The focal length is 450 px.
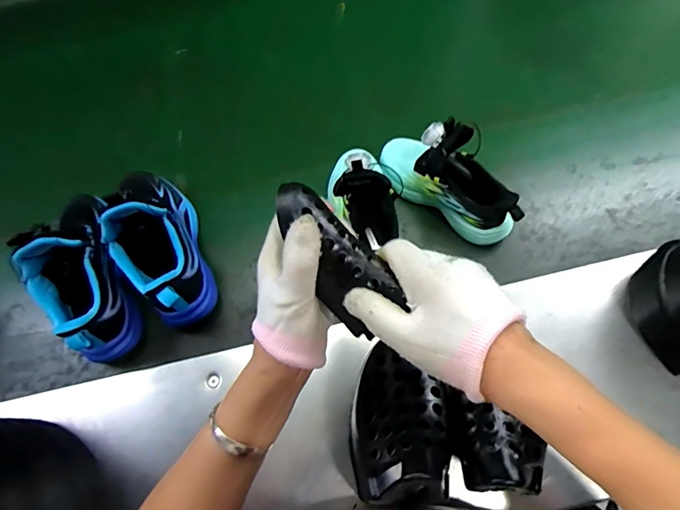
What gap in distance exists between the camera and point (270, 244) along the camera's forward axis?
1.093 ft

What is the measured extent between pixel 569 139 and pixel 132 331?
2.133 ft

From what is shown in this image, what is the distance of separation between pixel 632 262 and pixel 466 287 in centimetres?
38.8

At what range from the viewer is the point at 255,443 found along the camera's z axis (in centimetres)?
34.5

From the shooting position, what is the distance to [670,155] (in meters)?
0.61

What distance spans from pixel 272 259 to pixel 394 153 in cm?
32.5

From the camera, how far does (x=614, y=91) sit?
670 millimetres

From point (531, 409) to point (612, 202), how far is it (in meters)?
0.45

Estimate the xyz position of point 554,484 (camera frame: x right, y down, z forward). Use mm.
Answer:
(221, 236, 456)

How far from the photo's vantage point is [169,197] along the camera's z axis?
1.942 ft

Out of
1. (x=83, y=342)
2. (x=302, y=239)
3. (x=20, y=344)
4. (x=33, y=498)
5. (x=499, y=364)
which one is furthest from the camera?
(x=20, y=344)

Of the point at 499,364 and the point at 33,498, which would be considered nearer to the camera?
the point at 499,364

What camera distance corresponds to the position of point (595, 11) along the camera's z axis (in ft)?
2.43

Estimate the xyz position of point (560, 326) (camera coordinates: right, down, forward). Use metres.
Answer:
(0.255, 0.083, 0.513)

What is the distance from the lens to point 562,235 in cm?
57.4

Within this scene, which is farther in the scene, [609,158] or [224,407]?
[609,158]

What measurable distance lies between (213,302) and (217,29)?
1.837 ft

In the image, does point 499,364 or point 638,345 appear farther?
point 638,345

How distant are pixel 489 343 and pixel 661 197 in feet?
1.60

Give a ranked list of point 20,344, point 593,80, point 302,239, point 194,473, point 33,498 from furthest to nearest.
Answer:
point 593,80
point 20,344
point 33,498
point 194,473
point 302,239

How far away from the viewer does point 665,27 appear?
69.7 centimetres

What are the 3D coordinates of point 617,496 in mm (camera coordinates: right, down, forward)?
(154, 134, 245)

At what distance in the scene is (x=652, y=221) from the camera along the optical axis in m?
0.57
